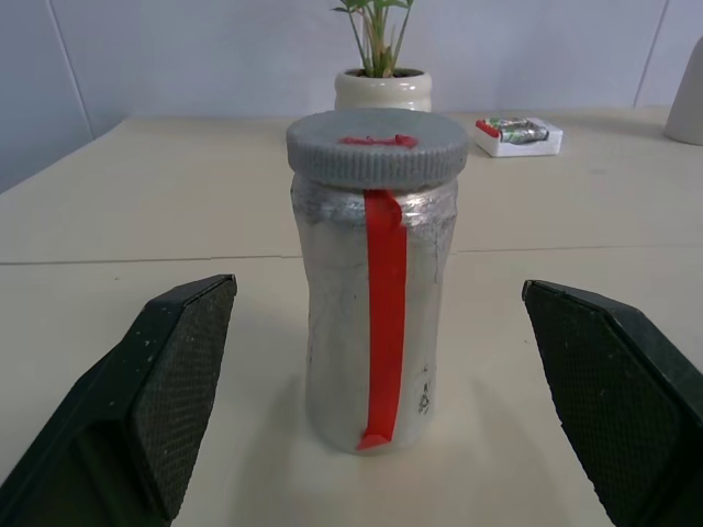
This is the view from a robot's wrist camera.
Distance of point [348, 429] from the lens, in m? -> 0.133
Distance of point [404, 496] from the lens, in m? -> 0.119
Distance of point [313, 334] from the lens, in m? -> 0.130
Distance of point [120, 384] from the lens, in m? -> 0.060
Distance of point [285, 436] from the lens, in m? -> 0.134
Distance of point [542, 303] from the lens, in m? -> 0.093
